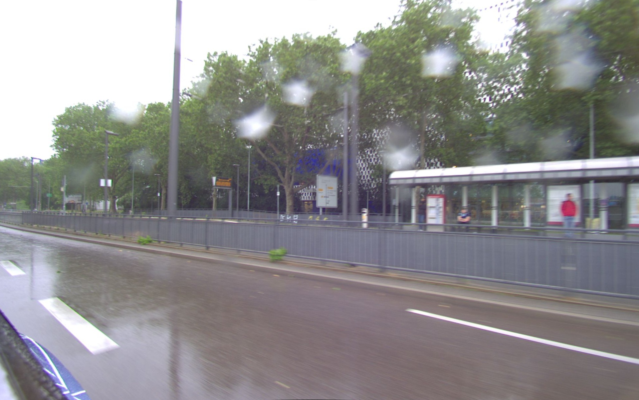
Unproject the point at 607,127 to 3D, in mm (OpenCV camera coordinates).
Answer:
(20874, -4961, 23660)

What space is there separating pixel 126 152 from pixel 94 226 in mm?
42610

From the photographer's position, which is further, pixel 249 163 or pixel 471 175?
pixel 249 163

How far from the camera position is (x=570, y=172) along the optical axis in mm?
13230

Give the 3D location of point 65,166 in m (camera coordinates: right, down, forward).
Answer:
(-56.79, -7.15, 75.74)

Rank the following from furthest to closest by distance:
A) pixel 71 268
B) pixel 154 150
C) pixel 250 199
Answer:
1. pixel 250 199
2. pixel 154 150
3. pixel 71 268

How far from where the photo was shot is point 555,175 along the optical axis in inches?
534

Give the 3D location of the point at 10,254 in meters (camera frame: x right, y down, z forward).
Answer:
(-9.77, 1.73, 10.69)

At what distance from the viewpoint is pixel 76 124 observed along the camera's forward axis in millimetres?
63615

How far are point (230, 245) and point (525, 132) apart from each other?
22.9 m

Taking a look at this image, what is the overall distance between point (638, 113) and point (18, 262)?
4580 cm

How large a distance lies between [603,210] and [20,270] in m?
20.0

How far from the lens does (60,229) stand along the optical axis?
1849 centimetres

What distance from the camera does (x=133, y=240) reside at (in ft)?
41.2

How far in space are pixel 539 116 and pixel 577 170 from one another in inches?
594

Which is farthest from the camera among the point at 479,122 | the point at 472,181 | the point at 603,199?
the point at 479,122

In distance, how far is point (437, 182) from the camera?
59.8 feet

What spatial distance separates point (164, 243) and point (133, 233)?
2.32 meters

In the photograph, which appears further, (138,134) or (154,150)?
(138,134)

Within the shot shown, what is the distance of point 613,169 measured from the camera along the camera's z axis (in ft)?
41.1

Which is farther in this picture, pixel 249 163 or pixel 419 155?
pixel 249 163

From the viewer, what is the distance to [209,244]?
9.65 metres

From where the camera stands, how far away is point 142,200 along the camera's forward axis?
79874 millimetres
